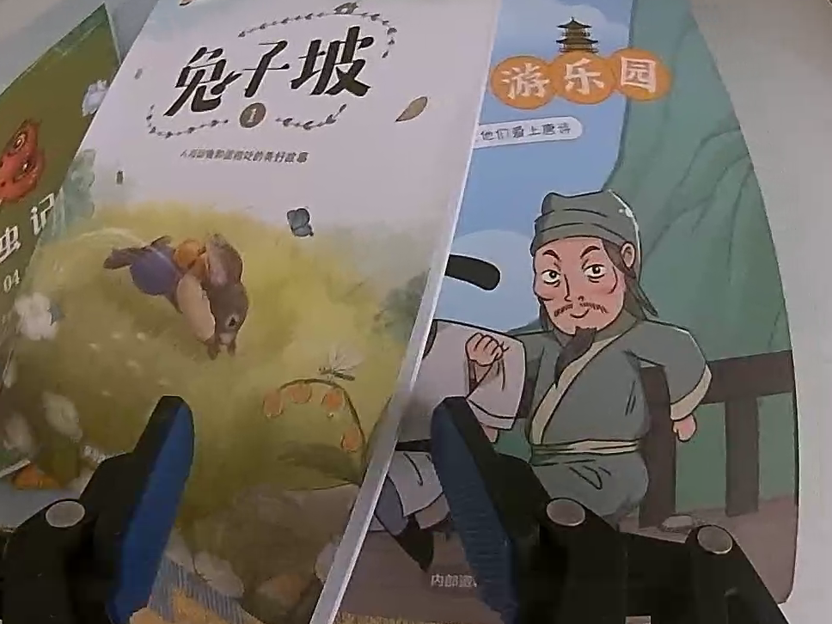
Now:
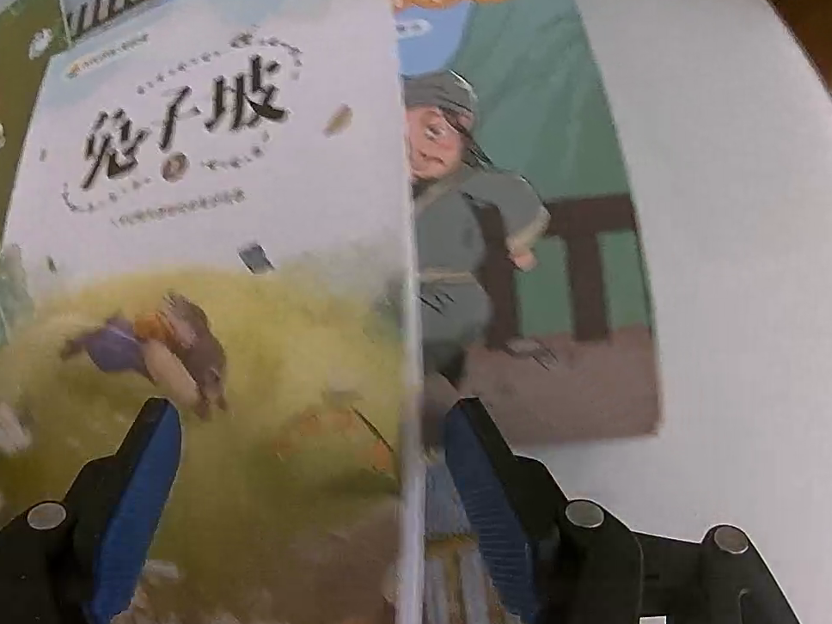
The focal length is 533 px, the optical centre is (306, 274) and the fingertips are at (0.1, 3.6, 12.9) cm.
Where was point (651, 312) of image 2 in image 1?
[798, 478]
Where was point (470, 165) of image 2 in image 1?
[635, 316]
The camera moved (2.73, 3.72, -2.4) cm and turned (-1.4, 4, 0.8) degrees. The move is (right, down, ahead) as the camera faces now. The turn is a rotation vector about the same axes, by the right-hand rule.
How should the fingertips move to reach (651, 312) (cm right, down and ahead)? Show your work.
In image 1: (798, 478)
Lens distortion: too large to triangulate
Depth by eye ≈ 11.3 cm
Right of the camera ≈ 8.7 cm
Down from the camera ≈ 1.0 cm
From the fingertips = (right, down, depth) - fingertips = (8.7, 1.0, 11.3) - (0.1, 3.6, 12.9) = (8.6, -2.6, -1.6) cm
Between the fingers? no
